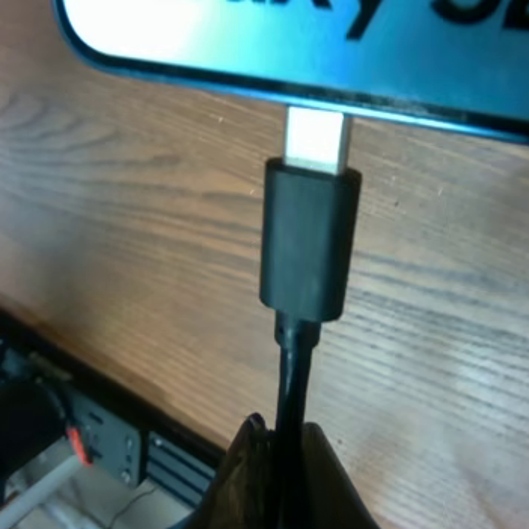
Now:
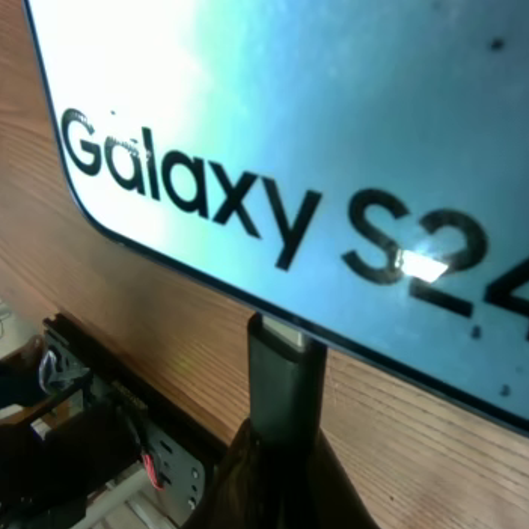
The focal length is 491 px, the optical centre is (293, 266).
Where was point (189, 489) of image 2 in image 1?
[122, 460]
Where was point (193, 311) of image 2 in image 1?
[122, 267]
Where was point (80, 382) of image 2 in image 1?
out of view
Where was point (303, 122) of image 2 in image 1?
out of view
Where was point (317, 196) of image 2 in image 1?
out of view
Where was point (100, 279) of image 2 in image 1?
[10, 241]
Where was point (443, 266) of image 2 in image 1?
out of view
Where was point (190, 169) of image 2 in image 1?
out of view
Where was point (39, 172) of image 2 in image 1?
out of view
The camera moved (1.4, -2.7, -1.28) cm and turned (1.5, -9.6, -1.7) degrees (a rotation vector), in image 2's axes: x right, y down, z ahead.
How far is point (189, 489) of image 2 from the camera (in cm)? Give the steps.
Same point in image 1: (122, 460)
Lens distortion: small
Corrected for the turn = (122, 460) rotated by (-1.5, 9.6, 1.7) degrees = (203, 462)
Disparity in y = 462 - 489 = -27 px
Pixels from centre = 462 - 266 = 196 px
Depth = (focal length · move down - pixels from centre · move ahead) / disparity = (491 · (-2.7) - 196 · (-1.28)) / (-27) = (-1325.7 - (-250.88)) / (-27) = -1074.82 / (-27) = 39.8 cm
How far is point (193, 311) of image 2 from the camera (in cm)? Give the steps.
Same point in image 1: (122, 267)
Lens distortion: small
Corrected for the turn = (122, 267) rotated by (-1.5, 9.6, 1.7) degrees = (210, 276)
Disparity in y = 276 - 311 = -35 px
Pixels from centre = 276 - 266 = 10 px
Depth = (focal length · move down - pixels from centre · move ahead) / disparity = (491 · (-2.7) - 10 · (-1.28)) / (-35) = (-1325.7 - (-12.8)) / (-35) = -1312.9 / (-35) = 37.5 cm
